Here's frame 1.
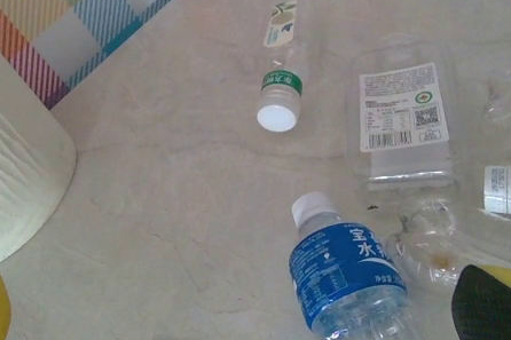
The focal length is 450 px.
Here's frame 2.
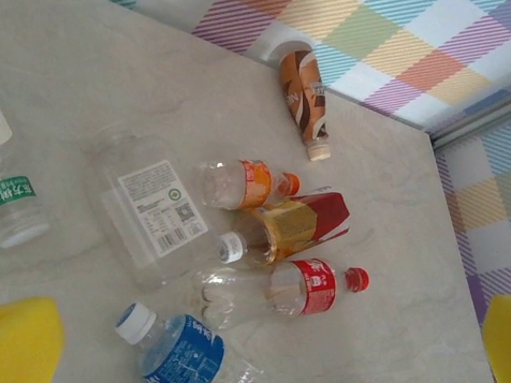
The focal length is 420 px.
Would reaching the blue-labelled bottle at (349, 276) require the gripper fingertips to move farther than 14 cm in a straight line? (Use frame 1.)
Yes.
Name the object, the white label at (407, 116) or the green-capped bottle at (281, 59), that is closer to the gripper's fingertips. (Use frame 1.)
The white label.
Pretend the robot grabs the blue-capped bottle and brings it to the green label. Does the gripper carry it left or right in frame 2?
Left.
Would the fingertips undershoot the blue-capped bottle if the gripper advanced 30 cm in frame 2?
No.
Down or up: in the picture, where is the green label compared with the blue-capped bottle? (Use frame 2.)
Up.
